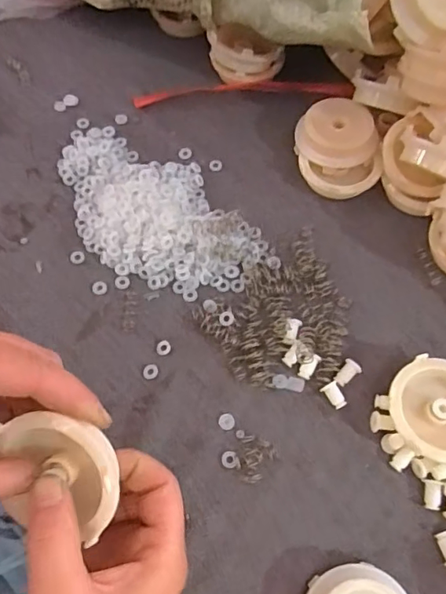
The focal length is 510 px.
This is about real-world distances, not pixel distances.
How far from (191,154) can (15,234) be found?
0.457ft

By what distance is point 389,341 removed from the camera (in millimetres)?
327

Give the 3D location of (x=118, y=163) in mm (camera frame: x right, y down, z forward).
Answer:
(-76, -97, 376)

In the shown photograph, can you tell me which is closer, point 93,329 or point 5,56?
point 93,329

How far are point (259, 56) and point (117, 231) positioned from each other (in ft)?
0.58

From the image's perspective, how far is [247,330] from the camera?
31.8 cm

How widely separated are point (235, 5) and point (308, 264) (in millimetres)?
179

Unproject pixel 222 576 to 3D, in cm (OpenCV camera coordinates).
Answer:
(0.0, 14.7, 26.4)

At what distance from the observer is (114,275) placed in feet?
1.12

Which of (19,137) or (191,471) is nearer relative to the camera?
(191,471)

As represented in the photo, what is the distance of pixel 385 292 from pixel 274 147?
0.14 metres

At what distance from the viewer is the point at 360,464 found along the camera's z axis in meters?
0.29

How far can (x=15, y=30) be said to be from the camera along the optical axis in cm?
43.3

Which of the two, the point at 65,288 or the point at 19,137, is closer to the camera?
the point at 65,288

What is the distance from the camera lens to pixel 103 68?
0.42 meters

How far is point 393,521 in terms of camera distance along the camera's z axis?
0.913ft

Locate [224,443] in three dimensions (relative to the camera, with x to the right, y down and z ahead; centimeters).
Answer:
(0.1, 8.6, 29.6)

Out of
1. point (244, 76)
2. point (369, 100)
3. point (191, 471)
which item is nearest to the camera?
point (191, 471)

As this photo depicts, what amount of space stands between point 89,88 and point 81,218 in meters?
0.13

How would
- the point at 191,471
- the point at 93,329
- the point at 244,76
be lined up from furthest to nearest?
the point at 244,76
the point at 93,329
the point at 191,471

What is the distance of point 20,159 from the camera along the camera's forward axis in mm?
382

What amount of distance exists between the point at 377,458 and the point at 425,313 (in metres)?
0.10

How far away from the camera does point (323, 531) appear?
0.903 ft
